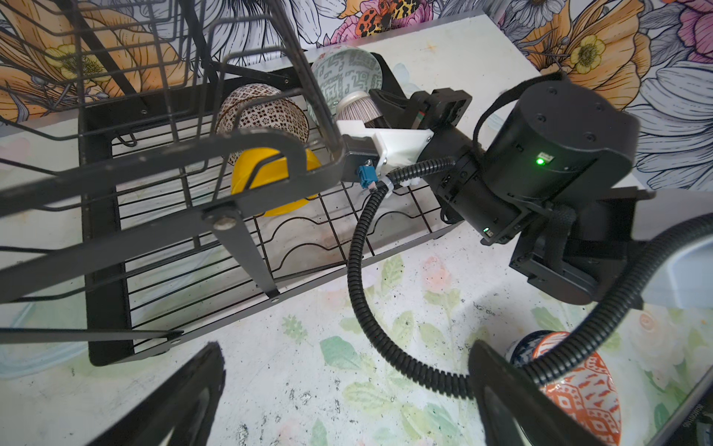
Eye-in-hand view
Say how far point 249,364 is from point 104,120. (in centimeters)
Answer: Estimated: 33.3 centimeters.
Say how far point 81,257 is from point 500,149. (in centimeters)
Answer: Estimated: 21.9 centimeters.
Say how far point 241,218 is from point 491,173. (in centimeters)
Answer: Estimated: 17.5 centimeters.
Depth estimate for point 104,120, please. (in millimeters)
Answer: Roughly 314 millimeters from the viewpoint.
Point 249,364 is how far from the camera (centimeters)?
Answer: Roughly 28.5 centimeters.
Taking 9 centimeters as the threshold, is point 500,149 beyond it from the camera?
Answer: Yes.
